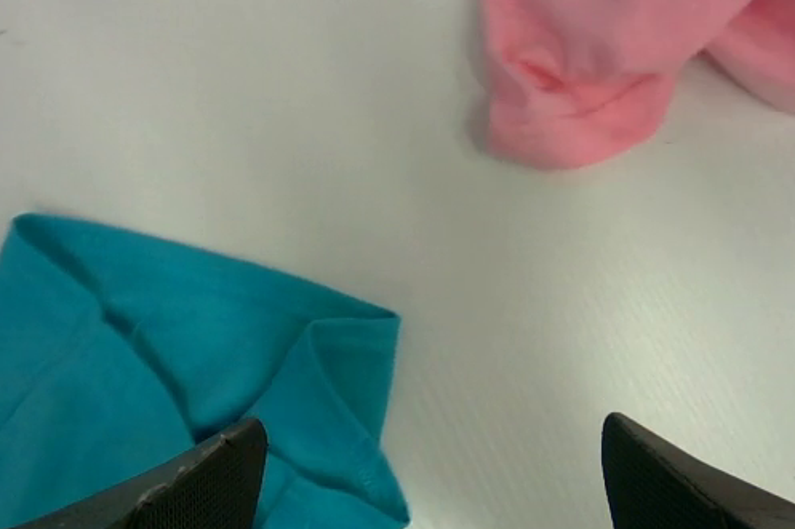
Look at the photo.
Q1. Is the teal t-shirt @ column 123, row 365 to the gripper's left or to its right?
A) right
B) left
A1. B)

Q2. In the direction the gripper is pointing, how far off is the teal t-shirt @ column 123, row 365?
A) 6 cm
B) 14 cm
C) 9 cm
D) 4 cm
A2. C)

